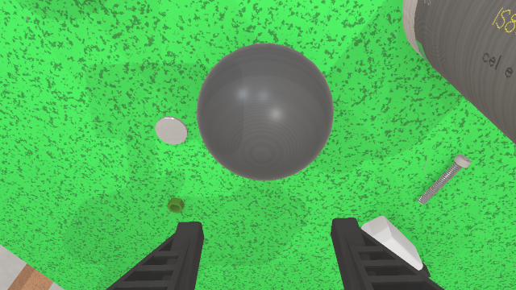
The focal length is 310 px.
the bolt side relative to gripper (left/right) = right
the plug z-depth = 19.4 centimeters
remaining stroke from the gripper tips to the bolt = 6.9 centimeters
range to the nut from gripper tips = 12.8 centimeters
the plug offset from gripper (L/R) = right 8.4 centimeters
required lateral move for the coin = left
